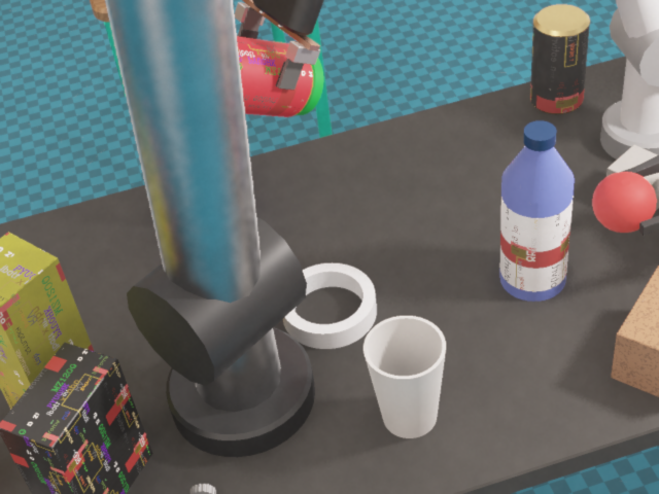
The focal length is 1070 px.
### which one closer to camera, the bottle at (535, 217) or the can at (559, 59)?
The bottle is closest.

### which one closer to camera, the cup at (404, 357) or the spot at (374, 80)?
The cup at (404, 357) is closest.

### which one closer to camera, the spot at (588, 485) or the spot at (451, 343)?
The spot at (451, 343) is closest.

